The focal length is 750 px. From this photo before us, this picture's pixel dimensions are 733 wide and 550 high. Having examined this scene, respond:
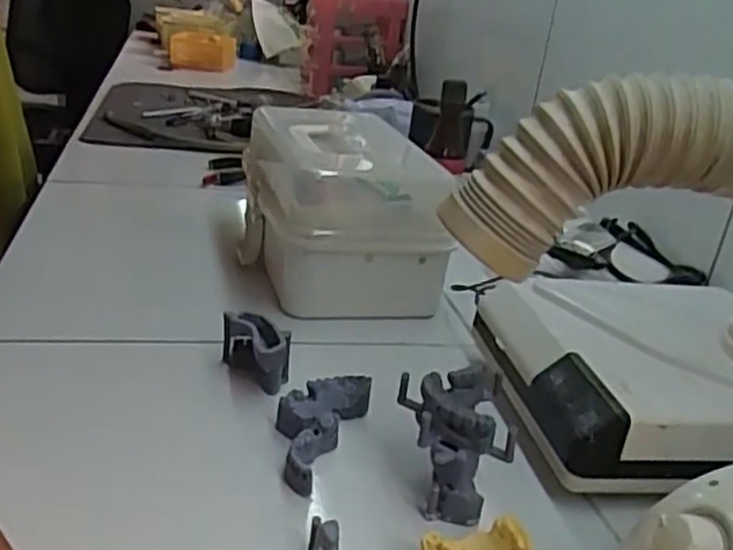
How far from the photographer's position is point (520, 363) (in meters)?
0.50

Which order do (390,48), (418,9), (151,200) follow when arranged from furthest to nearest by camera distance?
(390,48) → (418,9) → (151,200)

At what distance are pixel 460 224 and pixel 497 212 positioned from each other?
0.02 m

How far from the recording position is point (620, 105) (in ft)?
1.26

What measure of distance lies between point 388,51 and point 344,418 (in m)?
1.17

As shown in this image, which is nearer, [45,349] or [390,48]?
[45,349]

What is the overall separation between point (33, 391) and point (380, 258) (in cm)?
28.8

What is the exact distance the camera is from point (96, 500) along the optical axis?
56.6 cm

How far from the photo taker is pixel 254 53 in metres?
1.77

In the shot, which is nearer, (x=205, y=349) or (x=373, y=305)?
(x=205, y=349)

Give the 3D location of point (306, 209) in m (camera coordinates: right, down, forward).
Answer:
(-0.048, -0.052, 0.600)

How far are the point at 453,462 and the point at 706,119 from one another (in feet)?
0.72

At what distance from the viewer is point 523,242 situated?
1.325 feet

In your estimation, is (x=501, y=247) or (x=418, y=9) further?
(x=418, y=9)

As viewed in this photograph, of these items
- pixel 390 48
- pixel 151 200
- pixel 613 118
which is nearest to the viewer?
pixel 613 118

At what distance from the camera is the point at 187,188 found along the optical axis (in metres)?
0.89

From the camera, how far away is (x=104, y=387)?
1.836 ft

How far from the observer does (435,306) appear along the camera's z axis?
0.66 metres

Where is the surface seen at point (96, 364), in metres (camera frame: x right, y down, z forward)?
(-0.202, 0.067, 0.554)

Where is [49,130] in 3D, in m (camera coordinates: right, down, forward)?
(-0.876, -0.397, 2.066)

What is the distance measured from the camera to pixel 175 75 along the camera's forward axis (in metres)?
1.41

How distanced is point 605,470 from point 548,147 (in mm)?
187

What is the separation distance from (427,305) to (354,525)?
0.27m
